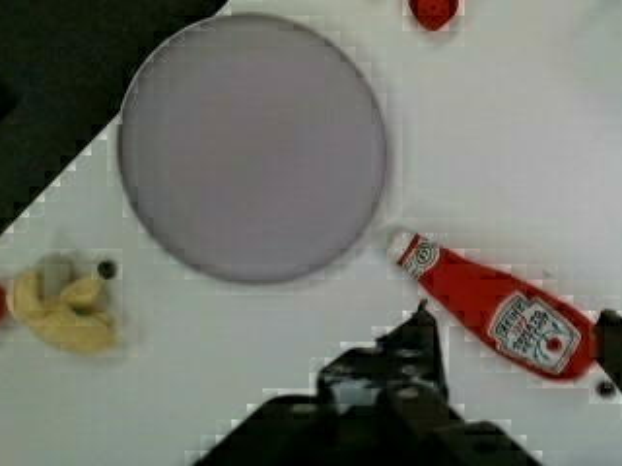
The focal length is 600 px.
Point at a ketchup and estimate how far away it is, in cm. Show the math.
Pixel: (492, 307)
Opposite edges: (476, 335), (508, 274)
Size in pixels = √((508 - 476)² + (335 - 274)²) = 69 px
True size ≈ 6.2 cm
Depth = focal length × true size / size in pixels = 600 × 6.2 / 69 = 53.9 cm
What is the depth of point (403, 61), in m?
0.566
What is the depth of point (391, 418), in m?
0.103
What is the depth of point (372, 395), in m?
0.111
